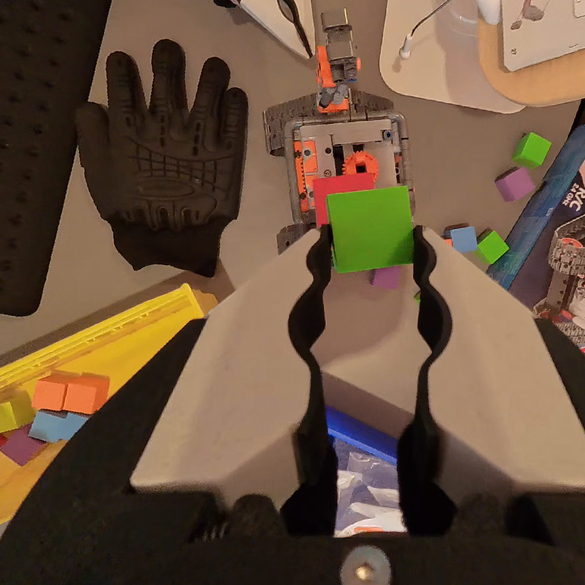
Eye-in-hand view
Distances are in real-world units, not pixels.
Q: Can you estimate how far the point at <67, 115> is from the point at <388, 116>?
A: 30.4 centimeters
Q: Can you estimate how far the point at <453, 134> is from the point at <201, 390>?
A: 43.9 centimeters
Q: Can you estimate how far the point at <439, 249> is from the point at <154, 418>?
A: 7.7 centimeters
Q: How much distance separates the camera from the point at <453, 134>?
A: 43.2 centimeters
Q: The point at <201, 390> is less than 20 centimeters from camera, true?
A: yes
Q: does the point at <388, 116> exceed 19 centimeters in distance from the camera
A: yes
